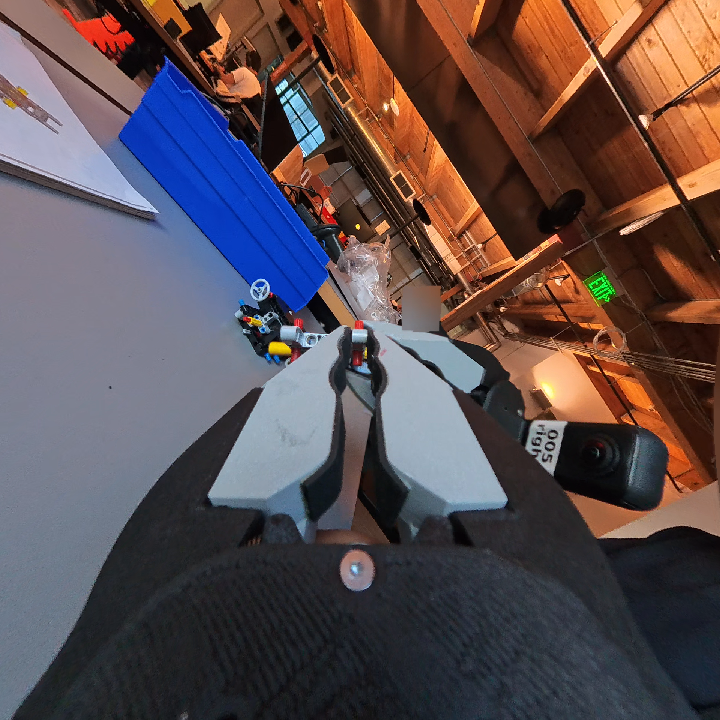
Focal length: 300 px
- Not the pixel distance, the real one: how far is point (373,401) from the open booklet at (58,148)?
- 31.3 centimeters
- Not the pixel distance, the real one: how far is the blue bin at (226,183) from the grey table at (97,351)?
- 29.7 centimeters
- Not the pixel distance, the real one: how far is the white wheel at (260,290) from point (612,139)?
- 412.8 centimeters
